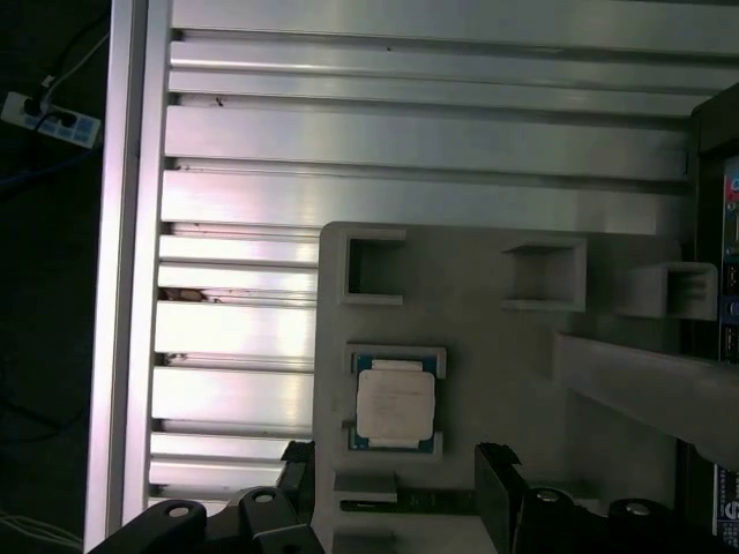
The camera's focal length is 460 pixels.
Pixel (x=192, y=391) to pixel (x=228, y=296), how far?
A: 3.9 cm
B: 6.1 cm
B
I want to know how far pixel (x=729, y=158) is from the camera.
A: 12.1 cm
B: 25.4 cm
B
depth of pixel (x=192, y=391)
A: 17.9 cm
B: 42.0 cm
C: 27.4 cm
C
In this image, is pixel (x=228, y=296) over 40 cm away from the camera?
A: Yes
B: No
B
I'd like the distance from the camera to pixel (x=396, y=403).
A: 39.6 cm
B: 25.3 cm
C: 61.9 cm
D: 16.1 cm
B
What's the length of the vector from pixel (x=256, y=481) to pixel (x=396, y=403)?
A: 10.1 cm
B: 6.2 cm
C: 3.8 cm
A
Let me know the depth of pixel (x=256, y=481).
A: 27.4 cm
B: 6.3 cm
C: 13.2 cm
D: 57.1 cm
A
